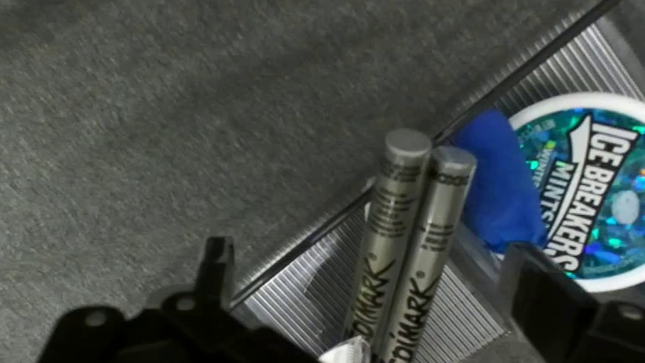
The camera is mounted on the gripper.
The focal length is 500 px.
The distance between the lens and point [179, 105] is 22.7 cm.
Point [515, 256] lies at roughly 15.8 cm from the camera.
The Euclidean distance from point [619, 85] to point [391, 90] measures 9.9 cm.
